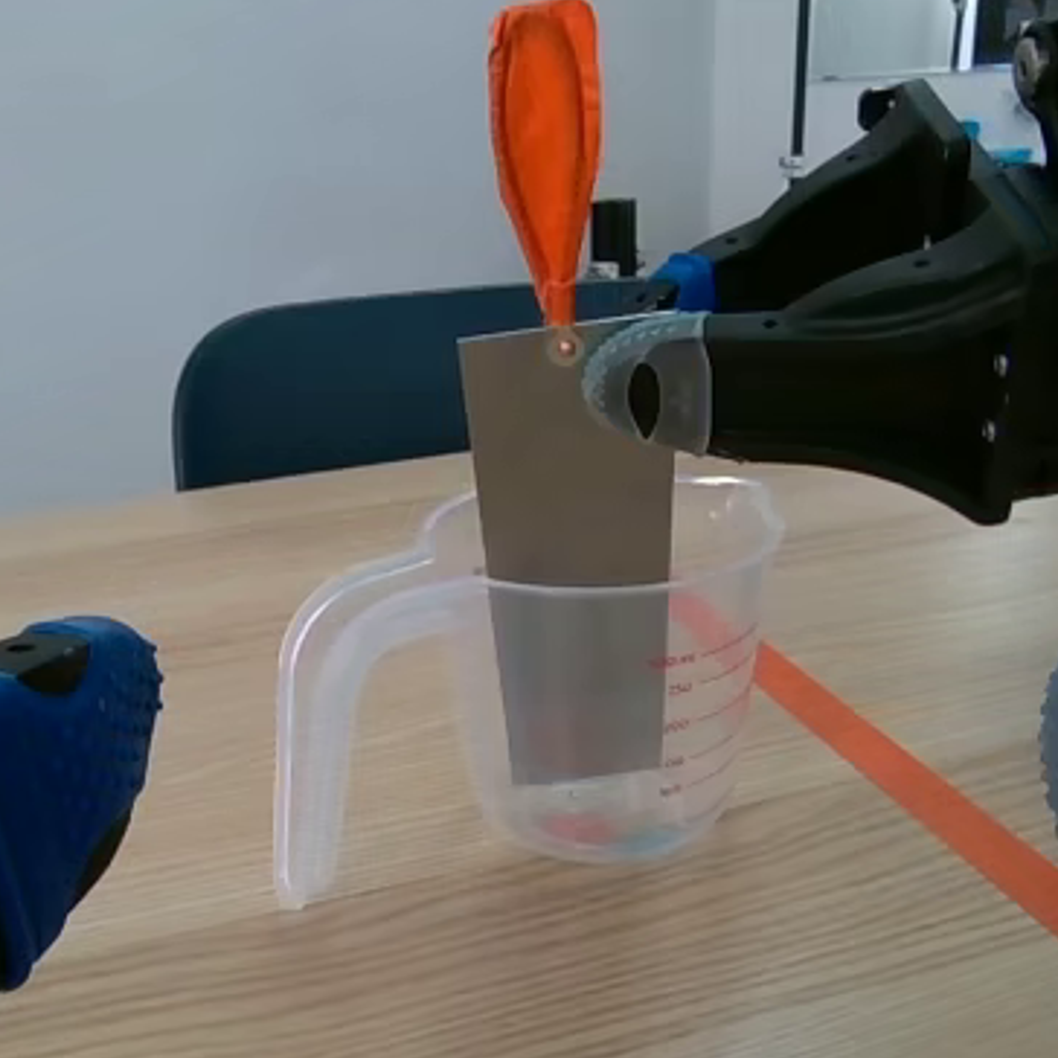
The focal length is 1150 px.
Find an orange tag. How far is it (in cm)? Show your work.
Position in the image: (542, 132)
Opposite edges: (495, 166), (600, 160)
Size in the image = √((600 − 495)² + (166 − 160)²) = 105 px
Real size ≈ 1.7 cm
Distance from the camera = focal length × real size ÷ size in the image = 1150 × 1.7 ÷ 105 = 18.6 cm
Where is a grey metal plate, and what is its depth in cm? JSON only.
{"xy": [568, 527], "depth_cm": 24.8}
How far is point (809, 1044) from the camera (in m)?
0.248
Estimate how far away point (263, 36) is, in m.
1.276
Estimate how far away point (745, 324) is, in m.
0.210
